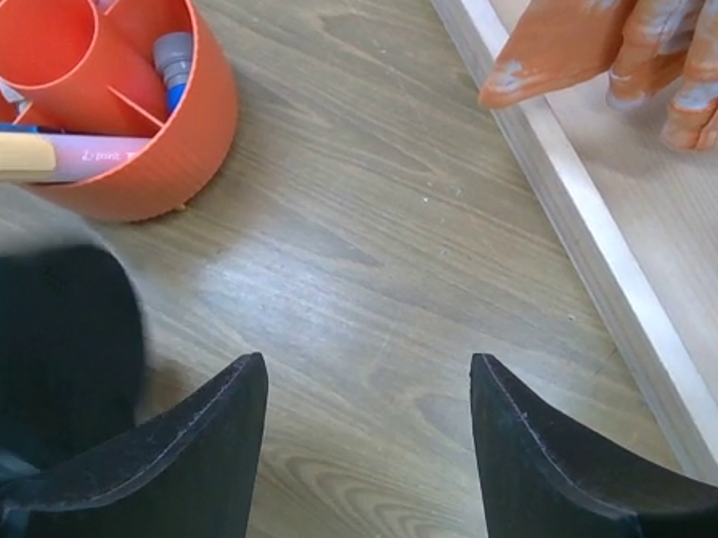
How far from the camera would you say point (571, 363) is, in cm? ~38.5 centimetres
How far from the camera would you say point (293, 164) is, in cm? ~43.3 centimetres
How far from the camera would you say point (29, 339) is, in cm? ~14.0 centimetres
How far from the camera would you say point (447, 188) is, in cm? ~42.0 centimetres
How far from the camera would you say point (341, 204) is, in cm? ~42.4 centimetres
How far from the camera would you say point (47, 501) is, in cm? ~7.0 centimetres
